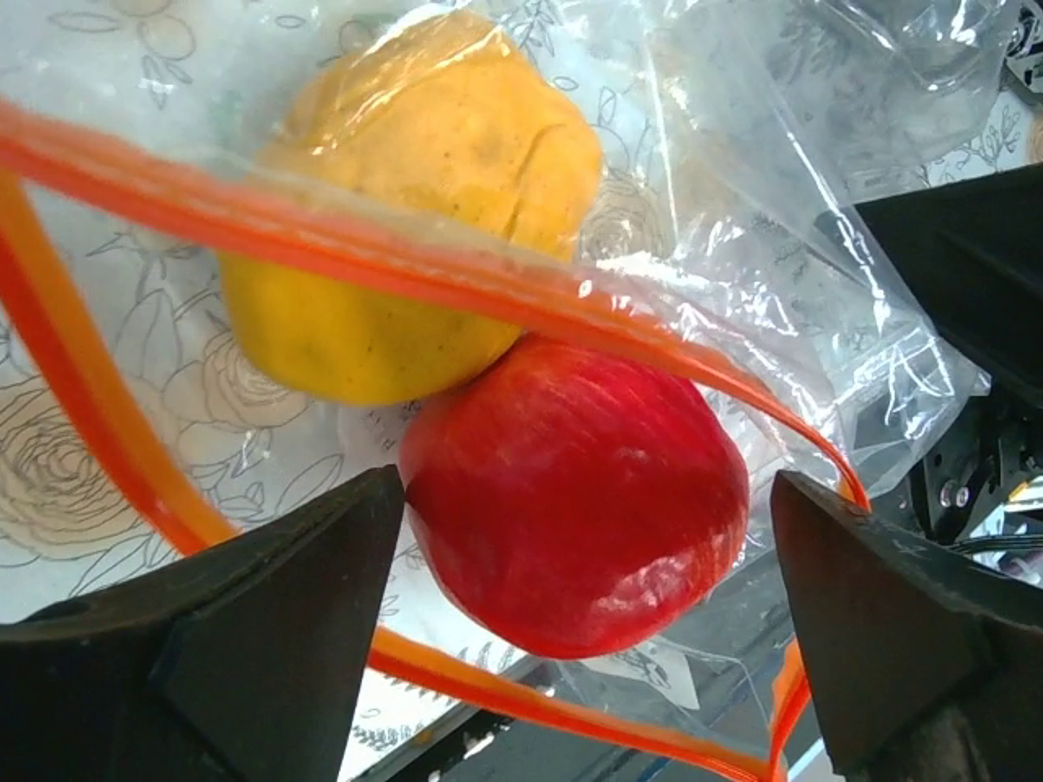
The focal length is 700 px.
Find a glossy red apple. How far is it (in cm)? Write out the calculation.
Pixel: (572, 471)
Edges: (440, 584), (708, 407)
Size in pixels = sqrt((708 - 440)**2 + (584 - 407)**2) = 321 px
Real size ~ 7.0 cm
Depth = focal length * real size / size in pixels = 700 * 7.0 / 321 = 15.3 cm
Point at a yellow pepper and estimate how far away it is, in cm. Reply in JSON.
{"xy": [429, 126], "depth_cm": 14.3}
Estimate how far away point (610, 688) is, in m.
0.241
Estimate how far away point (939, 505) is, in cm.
32.3
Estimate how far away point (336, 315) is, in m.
0.140
